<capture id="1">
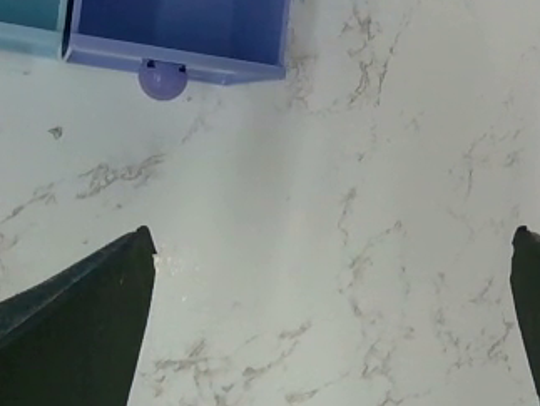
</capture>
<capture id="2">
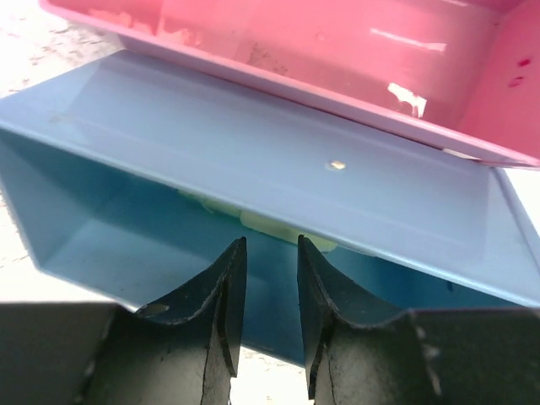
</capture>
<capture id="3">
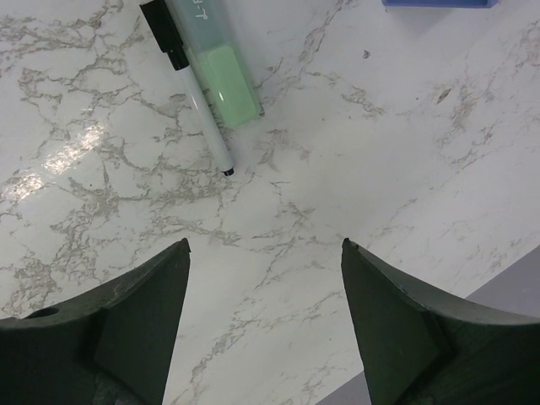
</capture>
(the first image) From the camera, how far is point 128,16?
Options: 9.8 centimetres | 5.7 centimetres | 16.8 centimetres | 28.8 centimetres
28.8 centimetres
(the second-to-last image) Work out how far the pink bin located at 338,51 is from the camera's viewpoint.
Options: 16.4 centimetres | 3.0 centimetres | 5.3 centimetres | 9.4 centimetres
16.4 centimetres
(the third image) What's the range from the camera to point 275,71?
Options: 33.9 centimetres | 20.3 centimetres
20.3 centimetres
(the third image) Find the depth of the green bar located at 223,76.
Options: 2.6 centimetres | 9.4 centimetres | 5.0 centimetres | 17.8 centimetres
17.8 centimetres
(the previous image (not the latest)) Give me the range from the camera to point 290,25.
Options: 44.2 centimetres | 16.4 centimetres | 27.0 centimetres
16.4 centimetres
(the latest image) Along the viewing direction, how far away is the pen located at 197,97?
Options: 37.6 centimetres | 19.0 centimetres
19.0 centimetres
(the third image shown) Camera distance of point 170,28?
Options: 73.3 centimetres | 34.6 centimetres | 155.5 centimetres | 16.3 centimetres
16.3 centimetres
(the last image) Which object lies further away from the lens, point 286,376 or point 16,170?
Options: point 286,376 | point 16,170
point 286,376
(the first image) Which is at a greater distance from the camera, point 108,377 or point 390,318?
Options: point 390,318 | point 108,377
point 390,318
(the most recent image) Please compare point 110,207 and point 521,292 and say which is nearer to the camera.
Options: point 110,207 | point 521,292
point 110,207
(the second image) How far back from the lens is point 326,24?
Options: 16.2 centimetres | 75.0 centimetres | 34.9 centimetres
16.2 centimetres
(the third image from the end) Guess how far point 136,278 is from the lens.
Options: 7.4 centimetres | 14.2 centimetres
14.2 centimetres
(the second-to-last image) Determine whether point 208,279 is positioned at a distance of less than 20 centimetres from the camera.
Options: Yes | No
Yes
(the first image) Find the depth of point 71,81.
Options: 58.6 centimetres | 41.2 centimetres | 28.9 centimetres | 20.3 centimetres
28.9 centimetres
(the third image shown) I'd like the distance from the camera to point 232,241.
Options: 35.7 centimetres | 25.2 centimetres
25.2 centimetres
